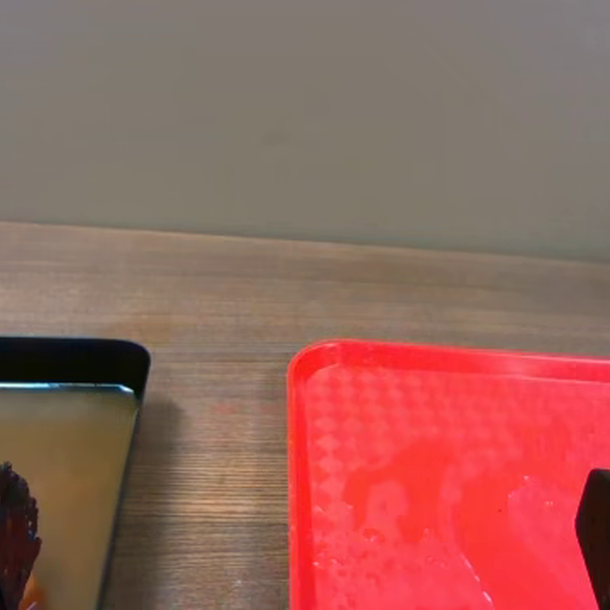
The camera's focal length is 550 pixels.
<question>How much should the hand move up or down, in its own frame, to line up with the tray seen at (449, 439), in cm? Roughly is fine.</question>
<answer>down: 17</answer>
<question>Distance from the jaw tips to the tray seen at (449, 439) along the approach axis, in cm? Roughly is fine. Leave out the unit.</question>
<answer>22</answer>
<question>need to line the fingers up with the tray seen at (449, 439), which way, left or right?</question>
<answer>right</answer>
